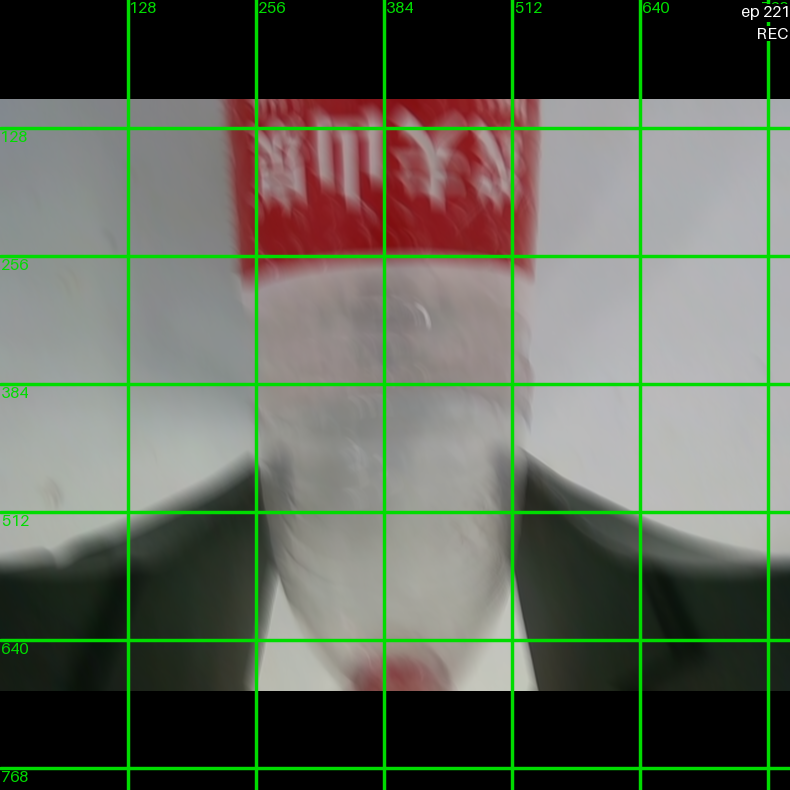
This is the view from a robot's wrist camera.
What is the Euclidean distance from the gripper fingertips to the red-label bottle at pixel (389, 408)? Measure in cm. 5.1 centimeters.
